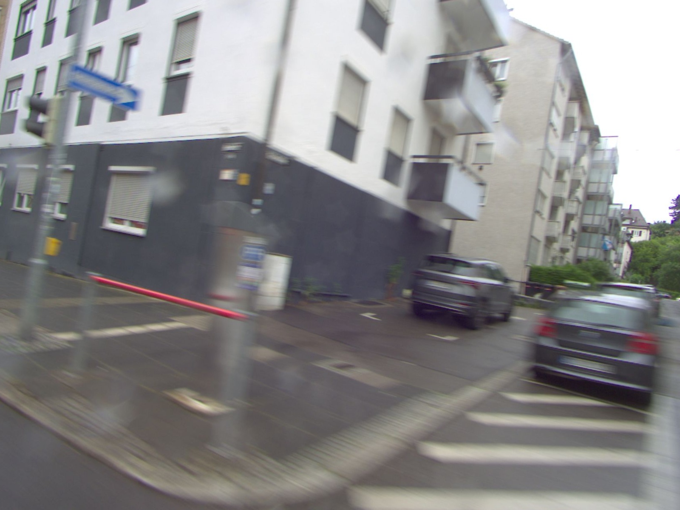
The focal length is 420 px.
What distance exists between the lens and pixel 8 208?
611 inches

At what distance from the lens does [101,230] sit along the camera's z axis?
11.0 meters

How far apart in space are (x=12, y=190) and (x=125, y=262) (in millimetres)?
8936

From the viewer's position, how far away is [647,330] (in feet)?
17.5

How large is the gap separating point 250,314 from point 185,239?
5.46m

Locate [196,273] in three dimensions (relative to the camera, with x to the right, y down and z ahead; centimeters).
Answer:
(-279, 35, 828)

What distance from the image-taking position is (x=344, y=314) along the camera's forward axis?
30.8 ft

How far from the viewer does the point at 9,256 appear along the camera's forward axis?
1506cm

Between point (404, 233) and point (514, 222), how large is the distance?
49.8ft

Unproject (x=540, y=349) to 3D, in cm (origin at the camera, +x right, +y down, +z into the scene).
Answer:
(286, 130, 583)

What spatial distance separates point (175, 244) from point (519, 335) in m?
8.05

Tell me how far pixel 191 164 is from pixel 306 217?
101 inches

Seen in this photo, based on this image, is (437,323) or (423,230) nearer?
(437,323)

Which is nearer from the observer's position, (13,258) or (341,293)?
(341,293)

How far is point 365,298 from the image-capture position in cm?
1167

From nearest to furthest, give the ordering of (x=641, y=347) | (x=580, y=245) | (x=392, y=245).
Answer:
(x=641, y=347)
(x=392, y=245)
(x=580, y=245)

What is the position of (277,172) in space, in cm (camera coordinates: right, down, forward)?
(-126, -160, 859)

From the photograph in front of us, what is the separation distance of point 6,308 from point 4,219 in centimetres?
1149

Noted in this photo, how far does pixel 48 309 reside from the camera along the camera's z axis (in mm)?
6968

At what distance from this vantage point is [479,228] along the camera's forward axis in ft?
87.2

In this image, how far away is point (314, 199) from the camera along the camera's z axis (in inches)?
373

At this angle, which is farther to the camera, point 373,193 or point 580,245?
point 580,245

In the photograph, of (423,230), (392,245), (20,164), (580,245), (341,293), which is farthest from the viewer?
(580,245)
